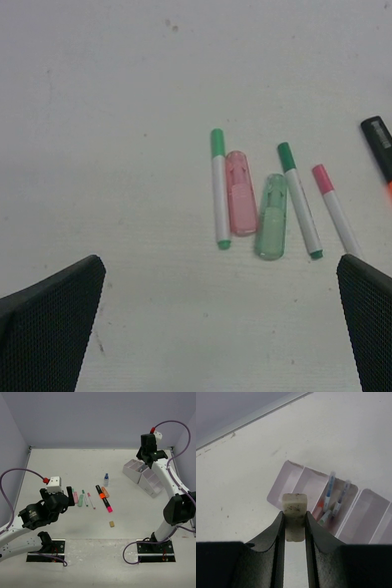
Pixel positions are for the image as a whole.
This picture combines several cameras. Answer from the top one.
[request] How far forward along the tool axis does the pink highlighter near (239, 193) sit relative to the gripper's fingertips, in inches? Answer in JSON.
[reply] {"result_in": 7.6}
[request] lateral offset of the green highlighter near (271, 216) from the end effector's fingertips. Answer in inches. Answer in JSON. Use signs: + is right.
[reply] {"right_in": 1.6}
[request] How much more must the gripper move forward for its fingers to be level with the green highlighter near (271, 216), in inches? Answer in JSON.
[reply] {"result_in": 6.8}
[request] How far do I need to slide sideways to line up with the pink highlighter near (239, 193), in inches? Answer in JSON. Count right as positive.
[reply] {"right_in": 0.5}
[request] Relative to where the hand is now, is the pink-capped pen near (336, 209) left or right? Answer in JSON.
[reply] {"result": "right"}
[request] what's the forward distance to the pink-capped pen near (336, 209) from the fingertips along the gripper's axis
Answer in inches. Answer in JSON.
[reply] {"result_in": 7.4}
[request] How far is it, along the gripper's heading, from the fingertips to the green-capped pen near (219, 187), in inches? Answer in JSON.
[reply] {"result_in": 7.9}
